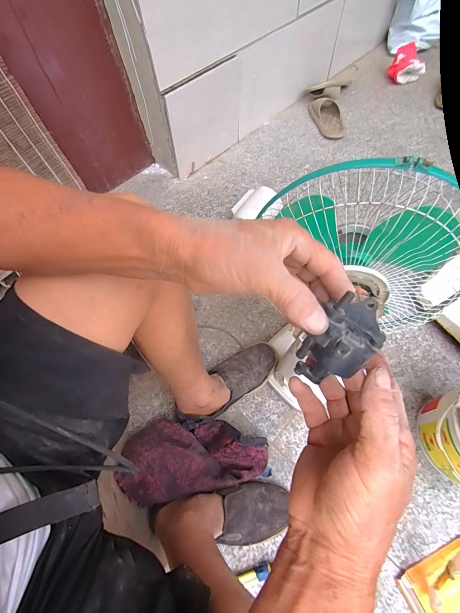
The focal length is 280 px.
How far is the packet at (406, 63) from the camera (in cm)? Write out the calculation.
Opposite edges: (388, 78), (424, 62)
Actual span ≈ 16.1 cm
Apparent span = √((424 − 388)² + (78 − 62)²) = 39 px
Distance = focal length × actual span / apparent span = 280 × 16.1 / 39 = 115.6 cm
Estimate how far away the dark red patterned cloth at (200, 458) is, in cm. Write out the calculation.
Opposite edges: (115, 476), (266, 439)
Actual span ≈ 30.2 cm
Apparent span = √((266 − 115)² + (476 − 439)²) = 155 px
Distance = focal length × actual span / apparent span = 280 × 30.2 / 155 = 54.6 cm
